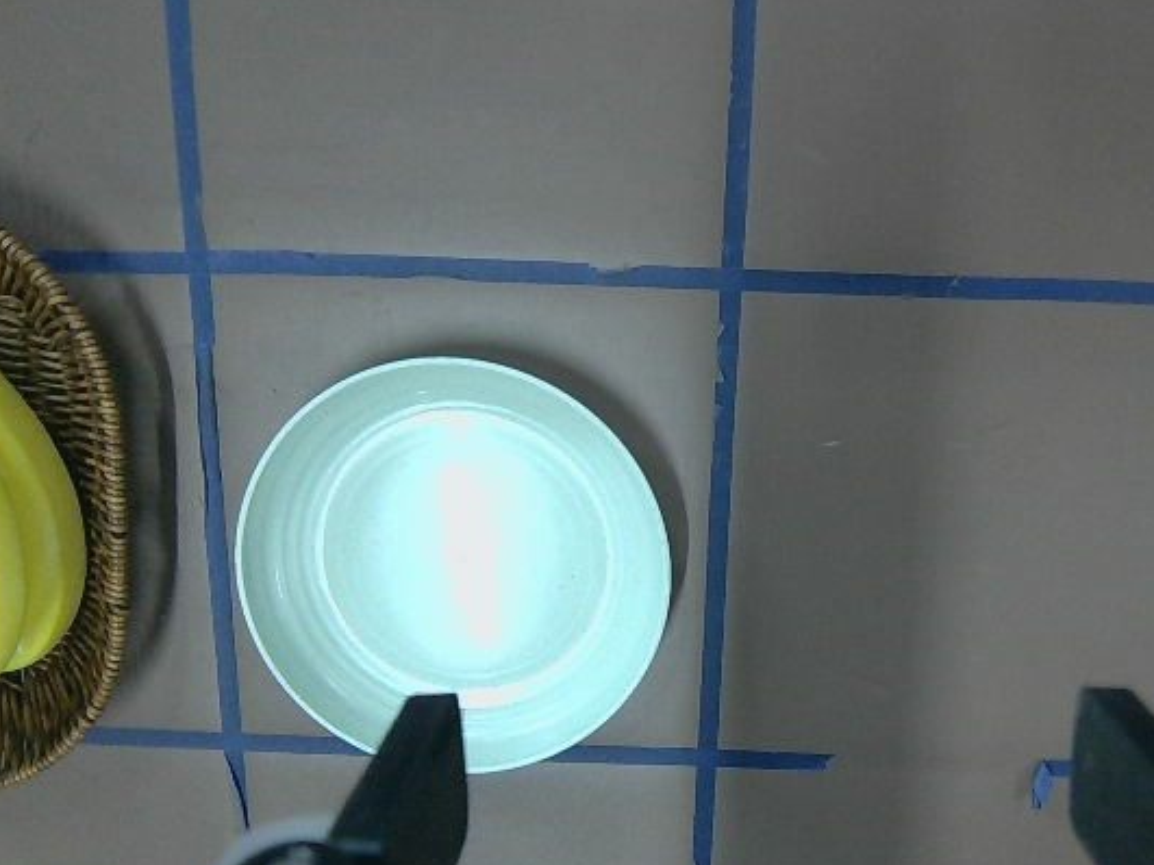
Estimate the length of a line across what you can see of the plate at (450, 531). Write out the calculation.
Physical span ≈ 19.6 cm
Edge pixels: (241, 519), (667, 603)
Apparent span = √((667 − 241)² + (603 − 519)²) = 434 px
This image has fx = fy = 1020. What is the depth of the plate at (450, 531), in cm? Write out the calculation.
Depth = focal length × physical span ÷ apparent span = 1020 × 19.6 ÷ 434 = 46.1 cm
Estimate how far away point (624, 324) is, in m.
0.459
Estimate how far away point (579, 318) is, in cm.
45.9
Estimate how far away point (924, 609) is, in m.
0.493
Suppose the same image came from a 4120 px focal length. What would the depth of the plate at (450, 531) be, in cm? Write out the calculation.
Depth = focal length × physical span ÷ apparent span = 4120 × 19.6 ÷ 434 = 186.1 cm
